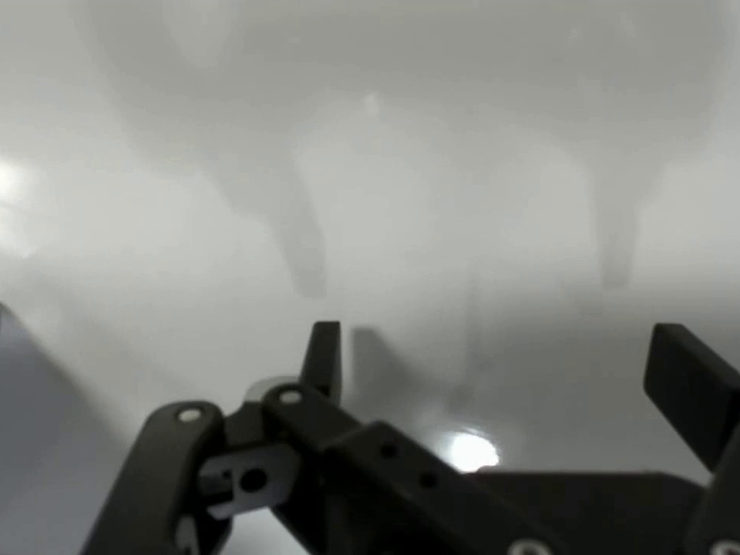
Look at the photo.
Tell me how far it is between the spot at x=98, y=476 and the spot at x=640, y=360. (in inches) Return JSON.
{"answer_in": 7.6}
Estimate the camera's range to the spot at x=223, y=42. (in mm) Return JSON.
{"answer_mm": 153}
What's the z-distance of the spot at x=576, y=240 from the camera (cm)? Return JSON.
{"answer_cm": 17.0}
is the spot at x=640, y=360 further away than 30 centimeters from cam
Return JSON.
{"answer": false}
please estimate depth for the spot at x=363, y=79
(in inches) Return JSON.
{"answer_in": 6.1}
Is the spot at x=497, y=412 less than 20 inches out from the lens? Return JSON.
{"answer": true}
